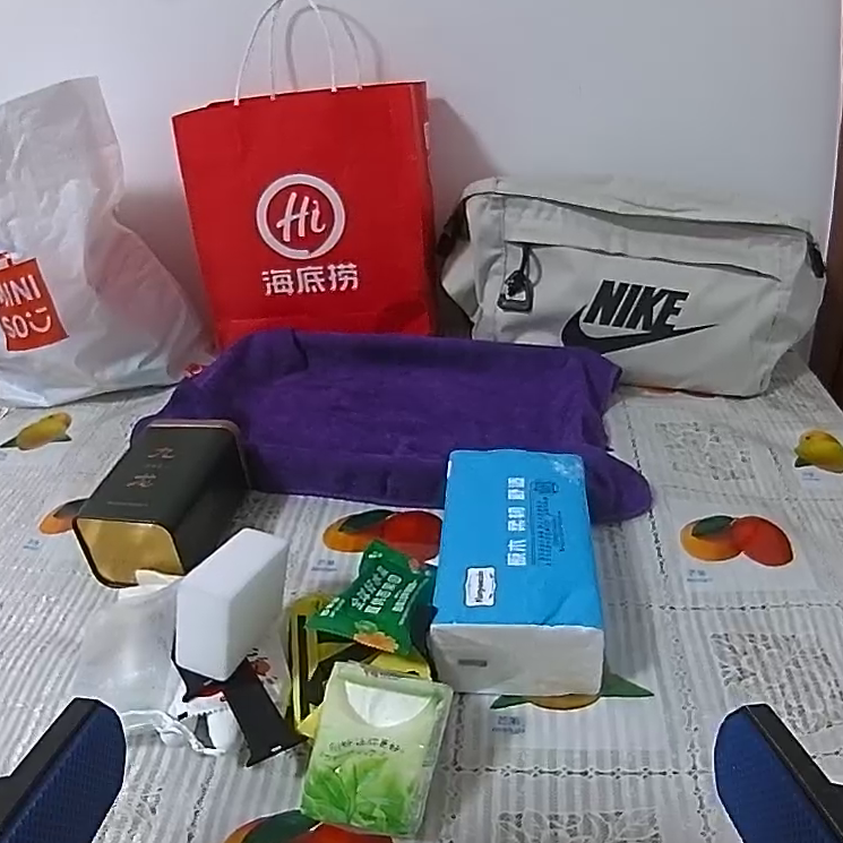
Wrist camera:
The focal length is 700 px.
Keeping the green snack sachet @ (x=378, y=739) where it is, which way must the white foam block @ (x=233, y=596) be moved to reach it, right or left?
=> right
Should the red paper bag @ (x=308, y=192) go down or up in the frame in order to reach the white foam block @ (x=233, y=596)?
=> down
The white foam block @ (x=233, y=596) is fixed in place; which horizontal direction should the purple towel @ (x=364, y=418) be shifted to reach it?
=> left
In the robot's view, is the green snack sachet narrower than 1 inch?
=> no
to bring the purple towel @ (x=364, y=418) to the green snack sachet, closer to camera or farther from camera?
=> closer
